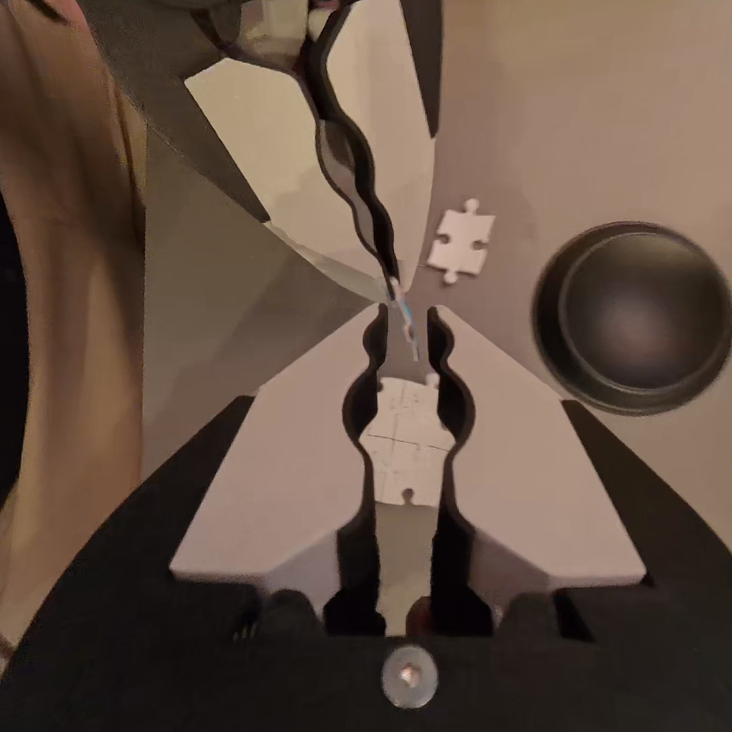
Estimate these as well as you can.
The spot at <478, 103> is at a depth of 23 cm.
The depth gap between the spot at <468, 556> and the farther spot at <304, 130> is 6 cm.
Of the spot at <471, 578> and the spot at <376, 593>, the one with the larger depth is the spot at <376, 593>.
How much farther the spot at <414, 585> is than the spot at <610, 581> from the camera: 15 cm.
